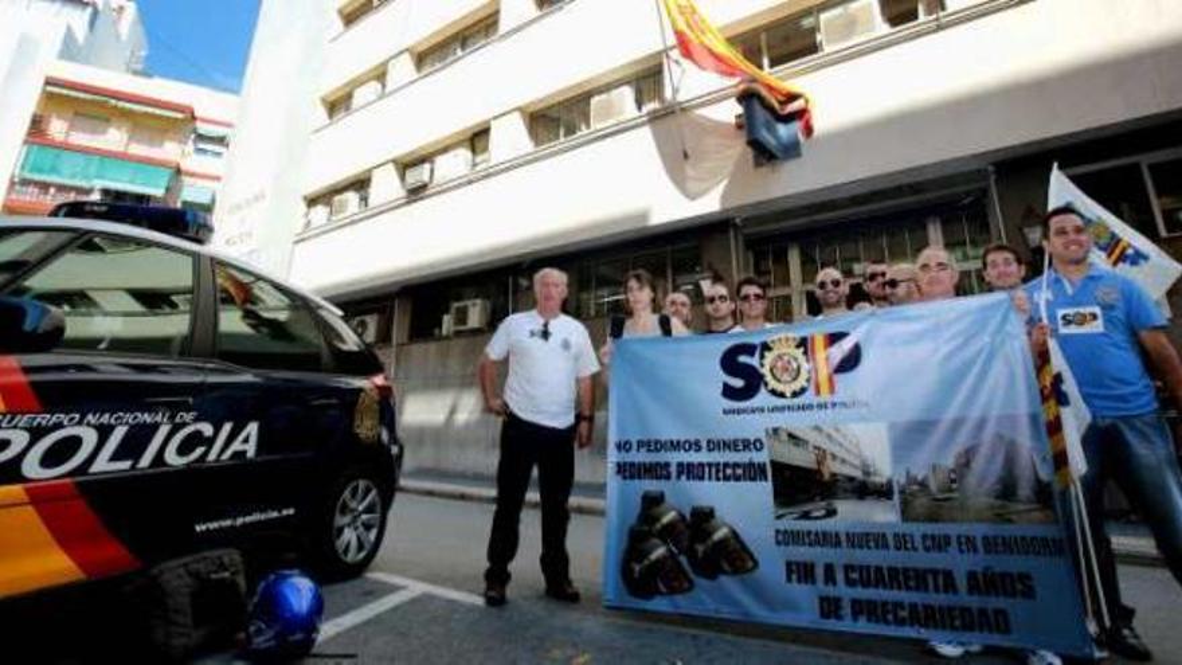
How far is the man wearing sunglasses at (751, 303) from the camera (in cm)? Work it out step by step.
Edges: (752, 276), (752, 329)
Real size ~ 34.5 cm
Size in pixels = 329 - 276 = 53 px
Focal length ~ 600 px
Distance from the camera = focal length * real size / size in pixels = 600 * 34.5 / 53 = 390.6 cm
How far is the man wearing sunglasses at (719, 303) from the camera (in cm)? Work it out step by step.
Edges: (717, 279), (722, 333)
Real size ~ 36.1 cm
Size in pixels = sqrt((722 - 717)**2 + (333 - 279)**2) = 54 px
Distance from the camera = focal length * real size / size in pixels = 600 * 36.1 / 54 = 401.1 cm
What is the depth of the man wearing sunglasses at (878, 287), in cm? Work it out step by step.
Edges: (874, 261), (877, 307)
Real size ~ 35.3 cm
Size in pixels = sqrt((877 - 874)**2 + (307 - 261)**2) = 46 px
Distance from the camera = focal length * real size / size in pixels = 600 * 35.3 / 46 = 460.4 cm
